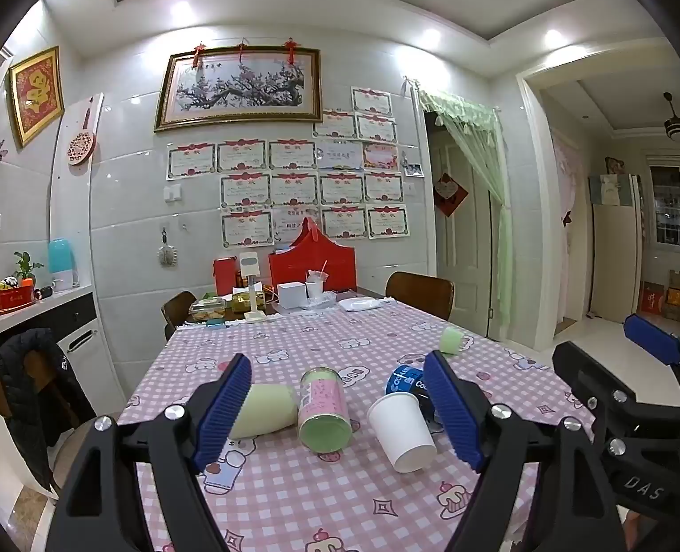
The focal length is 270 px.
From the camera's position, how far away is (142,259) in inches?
46.76

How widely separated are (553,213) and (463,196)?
853 millimetres

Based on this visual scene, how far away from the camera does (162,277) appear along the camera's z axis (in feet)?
4.06

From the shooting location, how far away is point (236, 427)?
30.1cm

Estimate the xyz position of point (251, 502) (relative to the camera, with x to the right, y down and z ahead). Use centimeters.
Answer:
(-9.6, 24.7, 21.1)

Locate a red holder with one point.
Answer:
(312, 263)

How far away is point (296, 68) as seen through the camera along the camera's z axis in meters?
1.31

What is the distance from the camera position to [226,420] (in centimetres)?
8.2

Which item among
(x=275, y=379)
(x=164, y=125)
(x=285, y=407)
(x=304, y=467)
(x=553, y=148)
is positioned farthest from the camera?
(x=553, y=148)

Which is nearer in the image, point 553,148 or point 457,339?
point 457,339

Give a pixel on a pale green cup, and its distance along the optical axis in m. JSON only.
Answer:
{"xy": [262, 409], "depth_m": 0.323}

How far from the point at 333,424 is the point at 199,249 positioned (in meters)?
1.27

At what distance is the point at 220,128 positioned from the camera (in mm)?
1243

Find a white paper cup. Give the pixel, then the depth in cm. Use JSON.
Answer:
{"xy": [403, 430], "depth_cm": 27.2}

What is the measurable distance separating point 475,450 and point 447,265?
2.64 meters

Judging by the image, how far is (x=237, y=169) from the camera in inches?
51.61

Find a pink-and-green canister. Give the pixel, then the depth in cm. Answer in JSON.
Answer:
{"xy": [324, 409], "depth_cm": 30.4}

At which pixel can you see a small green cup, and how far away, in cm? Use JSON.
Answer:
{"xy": [451, 340], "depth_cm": 54.3}

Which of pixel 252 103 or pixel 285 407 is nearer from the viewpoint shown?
pixel 285 407

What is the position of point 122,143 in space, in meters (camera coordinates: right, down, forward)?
(-1.225, -0.766, 1.049)

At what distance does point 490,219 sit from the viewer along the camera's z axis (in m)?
2.12

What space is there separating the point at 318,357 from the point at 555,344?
2409 mm
